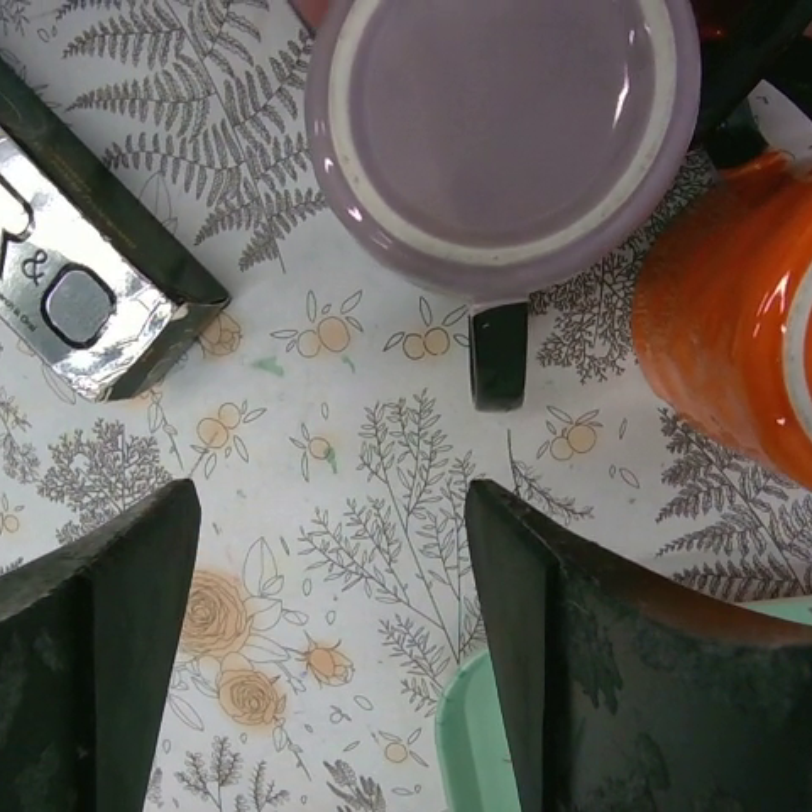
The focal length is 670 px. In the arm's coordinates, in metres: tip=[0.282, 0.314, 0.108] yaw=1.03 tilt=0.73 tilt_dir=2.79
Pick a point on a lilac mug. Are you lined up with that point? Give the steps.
Lilac mug: pixel (498, 136)
Where the gripper would land if lowered vertically: (372, 424)
Gap right in the picture ≈ 0.036 m
Gap up in the picture ≈ 0.078 m
Picture right, in the arm's axes = (cos(yaw), sin(yaw)) = (cos(1.03), sin(1.03)) = (0.515, 0.857)
Picture up, in the arm's axes = (-sin(yaw), cos(yaw)) = (-0.857, 0.515)
Move = gap right × picture right + gap up × picture up = 0.036 × (0.515, 0.857) + 0.078 × (-0.857, 0.515) = (-0.048, 0.071) m
Goal = tip + move = (0.282, 0.314) + (-0.048, 0.071) = (0.234, 0.385) m
Distance to move = √((-0.048)² + 0.071²) = 0.086 m
Lined up (within 0.02 m)? 0.086 ≥ 0.02, so no
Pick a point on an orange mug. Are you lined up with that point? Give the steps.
Orange mug: pixel (768, 322)
Where the gripper would land if lowered vertically: (372, 424)
Gap right in the picture ≈ 0.093 m
Gap up in the picture ≈ 0.039 m
Picture right, in the arm's axes = (cos(yaw), sin(yaw)) = (cos(1.03), sin(1.03)) = (0.515, 0.857)
Picture up, in the arm's axes = (-sin(yaw), cos(yaw)) = (-0.857, 0.515)
Move = gap right × picture right + gap up × picture up = 0.093 × (0.515, 0.857) + 0.039 × (-0.857, 0.515) = (0.014, 0.100) m
Goal = tip + move = (0.282, 0.314) + (0.014, 0.100) = (0.296, 0.414) m
Distance to move = √(0.014² + 0.100²) = 0.101 m
Lined up (within 0.02 m)? 0.101 ≥ 0.02, so no
